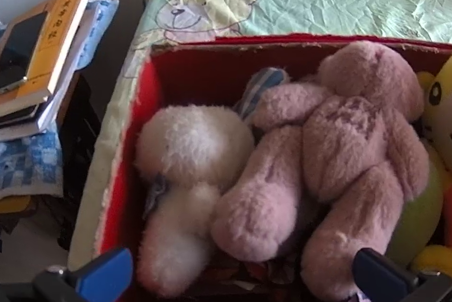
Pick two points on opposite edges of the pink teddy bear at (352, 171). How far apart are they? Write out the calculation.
True size ~ 9.3 cm
Opposite edges: (254, 125), (410, 199)
Size in pixels = sqrt((410 - 254)**2 + (199 - 125)**2) = 173 px
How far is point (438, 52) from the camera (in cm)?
22.8
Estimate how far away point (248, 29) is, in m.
0.446
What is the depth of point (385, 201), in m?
0.160
